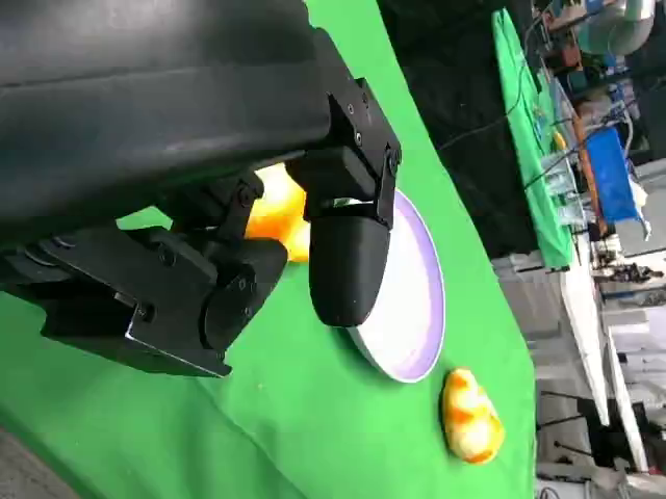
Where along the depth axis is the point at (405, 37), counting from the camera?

90.0 centimetres, roughly.

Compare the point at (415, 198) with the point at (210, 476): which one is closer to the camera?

The point at (210, 476) is nearer.

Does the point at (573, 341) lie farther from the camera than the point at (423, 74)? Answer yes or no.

Yes

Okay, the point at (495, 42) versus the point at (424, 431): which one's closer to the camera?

The closer one is the point at (424, 431).

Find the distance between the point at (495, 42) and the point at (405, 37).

Approximately 19.1 centimetres.

